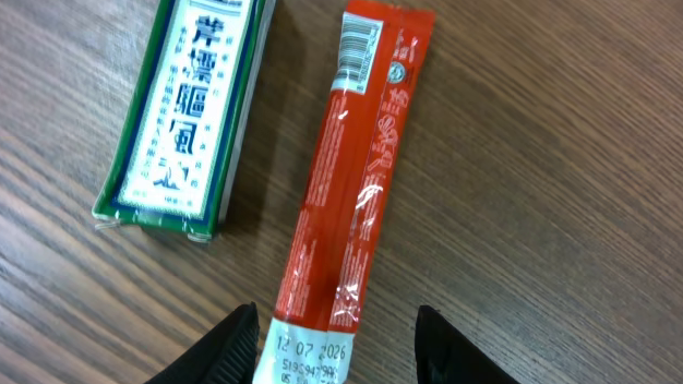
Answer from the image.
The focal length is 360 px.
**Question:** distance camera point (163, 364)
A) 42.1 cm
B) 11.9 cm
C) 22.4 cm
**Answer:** B

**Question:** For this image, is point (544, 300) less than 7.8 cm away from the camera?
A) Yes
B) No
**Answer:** B

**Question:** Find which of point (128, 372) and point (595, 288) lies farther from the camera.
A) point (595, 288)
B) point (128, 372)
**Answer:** A

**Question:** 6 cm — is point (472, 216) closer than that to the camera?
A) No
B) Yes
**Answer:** A

